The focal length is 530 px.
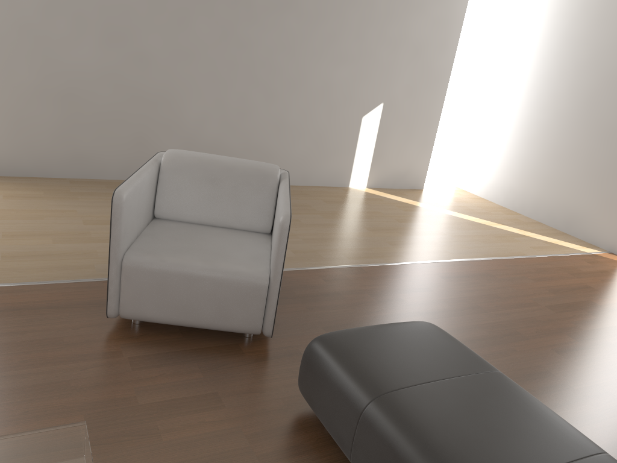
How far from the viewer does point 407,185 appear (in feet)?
20.4

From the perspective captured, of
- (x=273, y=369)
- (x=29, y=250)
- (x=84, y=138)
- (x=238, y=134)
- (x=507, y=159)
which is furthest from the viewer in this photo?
(x=507, y=159)

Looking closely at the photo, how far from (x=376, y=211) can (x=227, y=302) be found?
2938mm

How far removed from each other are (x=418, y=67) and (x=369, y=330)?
14.1 ft

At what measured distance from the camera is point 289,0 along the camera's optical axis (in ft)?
15.8

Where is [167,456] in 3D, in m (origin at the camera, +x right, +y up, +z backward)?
(-0.47, -0.75, -1.78)

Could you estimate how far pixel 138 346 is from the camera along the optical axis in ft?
7.69

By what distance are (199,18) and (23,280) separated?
2.76m

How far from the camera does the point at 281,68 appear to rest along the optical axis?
5.00 m

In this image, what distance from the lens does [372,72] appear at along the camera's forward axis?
5.47m

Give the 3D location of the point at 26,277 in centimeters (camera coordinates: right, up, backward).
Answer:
(-146, -24, -276)

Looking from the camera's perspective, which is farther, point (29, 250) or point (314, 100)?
point (314, 100)

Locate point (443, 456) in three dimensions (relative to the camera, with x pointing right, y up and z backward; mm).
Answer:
(376, -629, -1493)

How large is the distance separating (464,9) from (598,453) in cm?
516

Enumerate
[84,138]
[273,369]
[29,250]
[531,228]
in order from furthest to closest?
[531,228], [84,138], [29,250], [273,369]

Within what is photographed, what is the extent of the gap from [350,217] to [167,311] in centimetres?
263

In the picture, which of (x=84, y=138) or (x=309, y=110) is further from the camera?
(x=309, y=110)

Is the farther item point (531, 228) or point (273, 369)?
point (531, 228)

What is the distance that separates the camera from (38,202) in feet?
12.6

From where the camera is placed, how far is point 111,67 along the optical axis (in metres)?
4.33

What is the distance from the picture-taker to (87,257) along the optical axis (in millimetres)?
3111

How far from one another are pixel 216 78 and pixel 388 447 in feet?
12.8

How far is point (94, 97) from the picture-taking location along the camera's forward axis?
4351 millimetres
